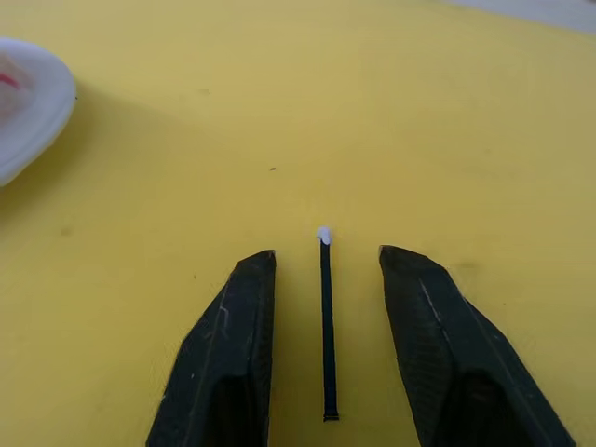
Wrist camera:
The z-distance from the camera to the point at x=326, y=310 is 9 cm.
The z-distance from the camera to the point at x=369, y=279 is 10 cm.
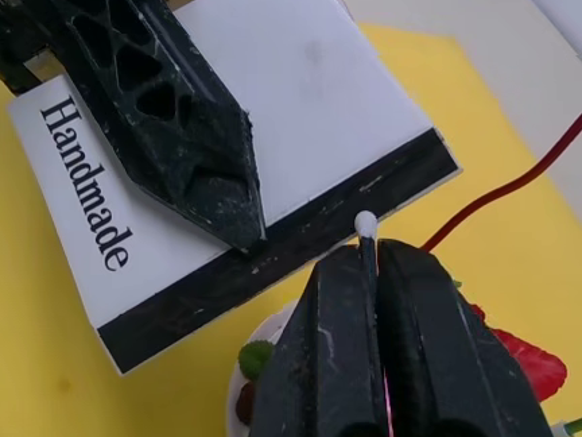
The z-distance from the camera to the point at x=140, y=302 is 11 cm.
The z-distance from the camera to the point at x=220, y=391 is 22 cm.
